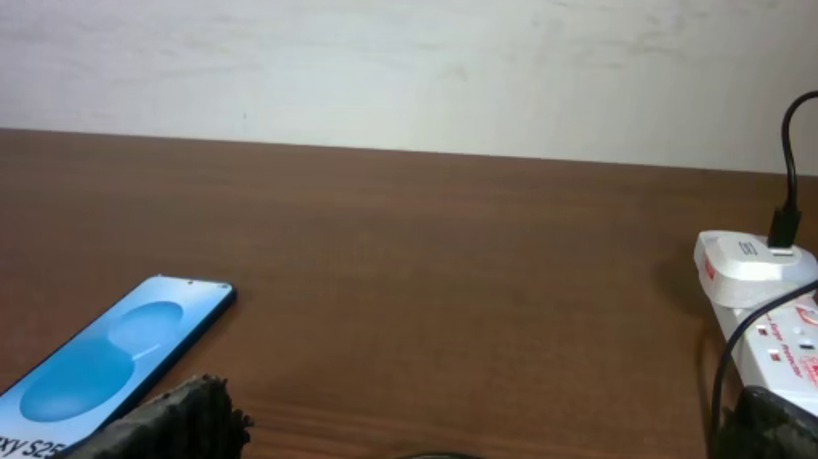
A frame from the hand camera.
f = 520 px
(1) In image terms, is the strip @ x=788, y=350 left of the end effector?
Solution: no
